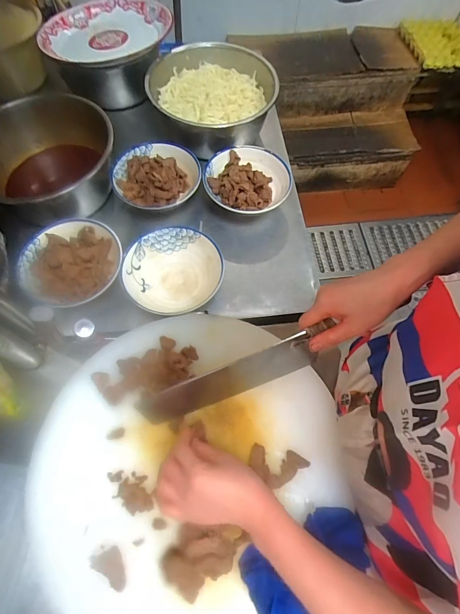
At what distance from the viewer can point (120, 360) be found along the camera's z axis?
478 millimetres

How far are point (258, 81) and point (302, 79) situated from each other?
3.411 feet

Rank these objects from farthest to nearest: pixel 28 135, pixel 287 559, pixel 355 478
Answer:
pixel 28 135
pixel 355 478
pixel 287 559

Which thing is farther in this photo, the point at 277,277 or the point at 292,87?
the point at 292,87

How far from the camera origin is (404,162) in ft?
5.576

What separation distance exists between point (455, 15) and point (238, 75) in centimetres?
203.8

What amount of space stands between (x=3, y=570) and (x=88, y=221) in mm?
522

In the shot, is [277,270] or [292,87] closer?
[277,270]

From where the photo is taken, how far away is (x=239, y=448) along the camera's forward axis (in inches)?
17.06

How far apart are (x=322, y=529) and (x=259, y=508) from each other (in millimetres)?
107

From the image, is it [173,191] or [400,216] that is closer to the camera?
[173,191]

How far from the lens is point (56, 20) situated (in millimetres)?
810

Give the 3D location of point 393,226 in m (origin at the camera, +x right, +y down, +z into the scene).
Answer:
(0.842, -0.413, 1.707)

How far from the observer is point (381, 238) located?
5.492 ft

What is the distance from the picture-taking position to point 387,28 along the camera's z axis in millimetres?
1907

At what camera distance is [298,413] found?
1.480 ft

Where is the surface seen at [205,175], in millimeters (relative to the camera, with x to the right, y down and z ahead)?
(-48, -254, 641)

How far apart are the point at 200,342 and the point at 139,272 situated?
0.616 ft

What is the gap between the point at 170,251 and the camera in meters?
0.608

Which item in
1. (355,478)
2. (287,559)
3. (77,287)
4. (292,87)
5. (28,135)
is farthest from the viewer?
(292,87)

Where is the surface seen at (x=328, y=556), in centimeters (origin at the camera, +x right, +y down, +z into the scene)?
(8.9, 22.6, 30.0)

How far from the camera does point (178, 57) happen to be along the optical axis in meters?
0.758

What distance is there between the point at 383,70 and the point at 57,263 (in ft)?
6.191
